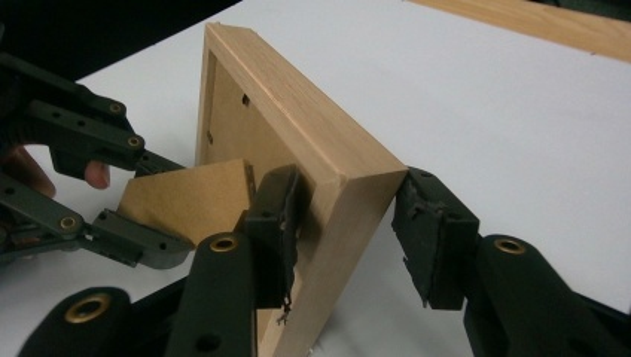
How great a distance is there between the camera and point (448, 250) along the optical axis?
72mm

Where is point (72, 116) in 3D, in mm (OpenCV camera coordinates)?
(-114, -29, 150)

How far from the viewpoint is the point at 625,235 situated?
0.554 ft

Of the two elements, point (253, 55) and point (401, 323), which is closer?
point (253, 55)

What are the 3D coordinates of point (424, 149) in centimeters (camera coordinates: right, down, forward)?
(7.8, -2.0, 23.0)

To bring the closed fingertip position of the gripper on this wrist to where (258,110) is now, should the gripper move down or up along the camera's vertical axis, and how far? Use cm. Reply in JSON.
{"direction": "up", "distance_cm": 3.1}

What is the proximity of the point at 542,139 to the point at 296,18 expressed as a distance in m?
0.302

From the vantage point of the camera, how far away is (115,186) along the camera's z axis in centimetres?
26.4

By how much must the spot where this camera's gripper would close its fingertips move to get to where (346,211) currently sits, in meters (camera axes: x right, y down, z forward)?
(-0.001, 0.002, -0.028)

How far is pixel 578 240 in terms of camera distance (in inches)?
6.75

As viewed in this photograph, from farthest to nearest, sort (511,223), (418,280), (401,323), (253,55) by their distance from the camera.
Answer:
1. (511,223)
2. (401,323)
3. (253,55)
4. (418,280)

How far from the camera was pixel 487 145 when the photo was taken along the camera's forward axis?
22.2 centimetres

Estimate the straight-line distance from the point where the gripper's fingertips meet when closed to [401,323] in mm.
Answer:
90

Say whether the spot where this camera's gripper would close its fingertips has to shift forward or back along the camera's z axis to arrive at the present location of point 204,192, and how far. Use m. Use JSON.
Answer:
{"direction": "forward", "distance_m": 0.028}

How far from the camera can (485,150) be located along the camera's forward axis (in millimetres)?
220

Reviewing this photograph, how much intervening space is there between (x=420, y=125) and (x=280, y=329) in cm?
18.9

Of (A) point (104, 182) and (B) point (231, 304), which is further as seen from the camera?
(A) point (104, 182)

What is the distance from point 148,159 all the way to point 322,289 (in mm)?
117

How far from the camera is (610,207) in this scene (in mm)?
179

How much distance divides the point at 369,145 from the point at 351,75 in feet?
0.739

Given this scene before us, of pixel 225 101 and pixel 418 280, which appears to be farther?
pixel 225 101

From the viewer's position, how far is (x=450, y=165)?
0.217 m

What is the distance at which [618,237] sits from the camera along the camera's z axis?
0.169 meters

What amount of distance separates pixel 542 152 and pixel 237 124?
0.640 ft

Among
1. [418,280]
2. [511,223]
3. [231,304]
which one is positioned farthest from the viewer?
[511,223]

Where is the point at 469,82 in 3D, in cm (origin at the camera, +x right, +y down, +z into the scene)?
(12.7, -7.9, 26.5)
